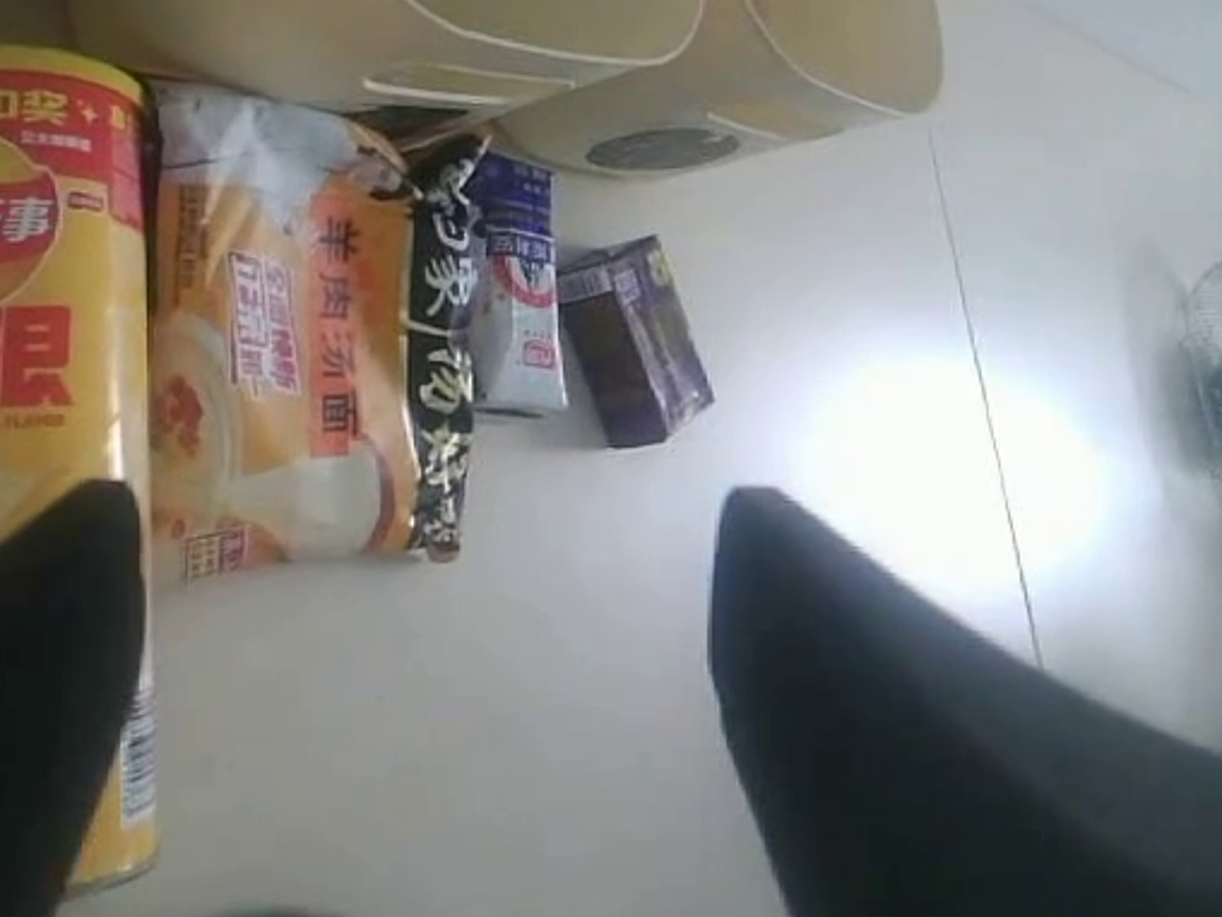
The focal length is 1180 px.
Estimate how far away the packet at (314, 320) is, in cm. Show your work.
Real size ≈ 14.4 cm
Opposite edges: (311, 559), (317, 111)
Apparent size = sqrt((317 - 311)^2 + (559 - 111)^2) = 448 px
Distance from the camera = focal length * real size / apparent size = 1180 * 14.4 / 448 = 37.9 cm
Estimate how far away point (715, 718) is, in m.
0.55
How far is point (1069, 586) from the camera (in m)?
0.86
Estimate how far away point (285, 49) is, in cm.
33.7
